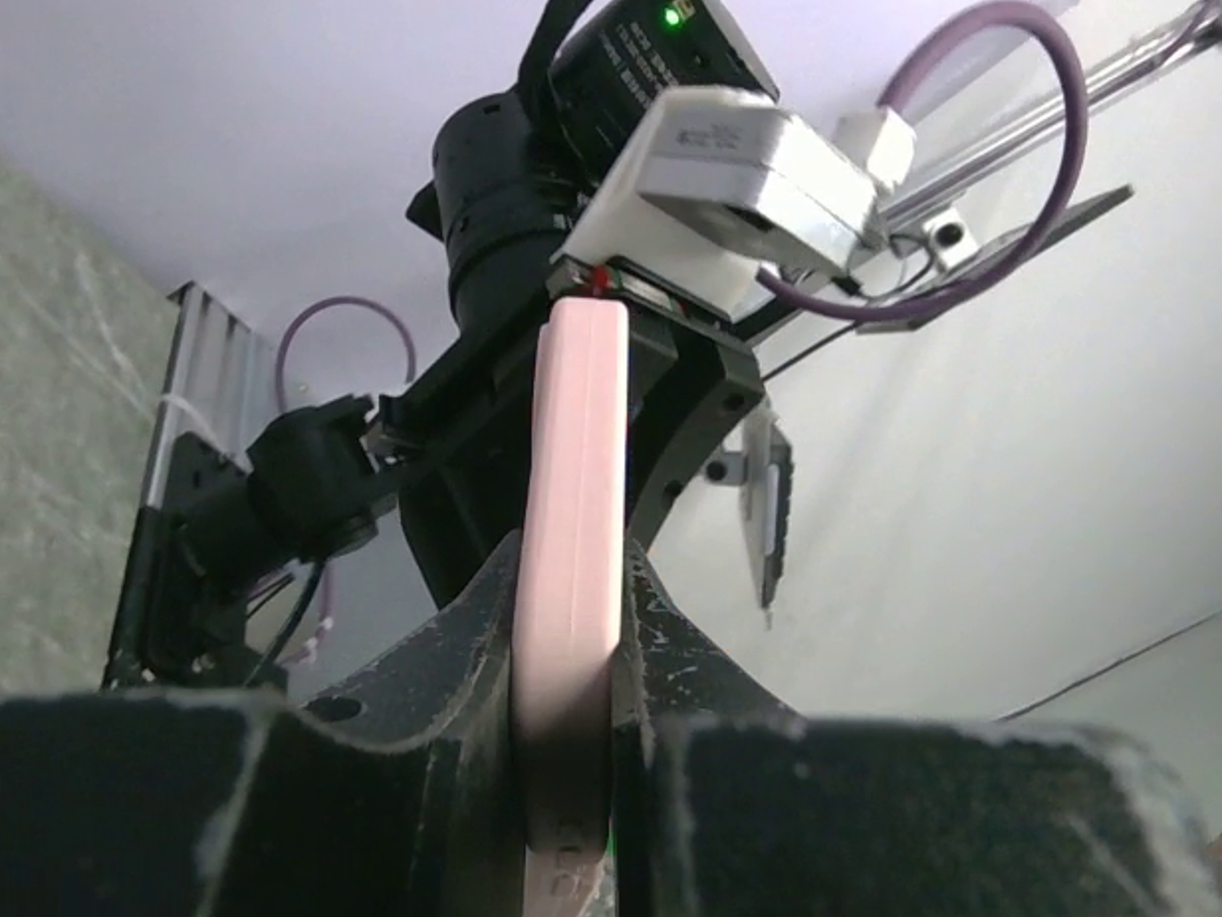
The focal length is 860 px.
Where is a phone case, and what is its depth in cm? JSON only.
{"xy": [570, 562], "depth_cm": 10.2}
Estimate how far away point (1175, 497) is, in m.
1.74
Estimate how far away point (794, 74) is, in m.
0.80
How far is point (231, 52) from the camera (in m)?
0.62
